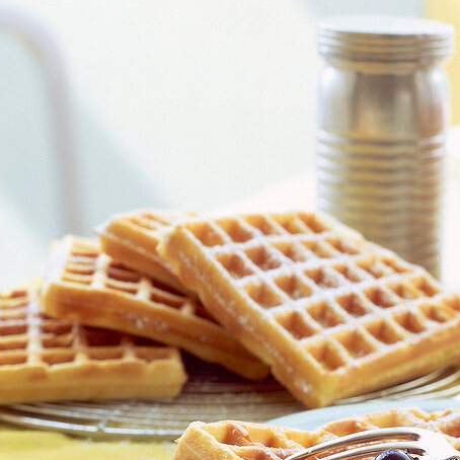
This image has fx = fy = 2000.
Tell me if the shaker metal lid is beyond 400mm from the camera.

Yes

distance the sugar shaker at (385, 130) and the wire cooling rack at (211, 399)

193mm

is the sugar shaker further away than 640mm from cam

Yes

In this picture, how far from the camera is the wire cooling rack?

860mm

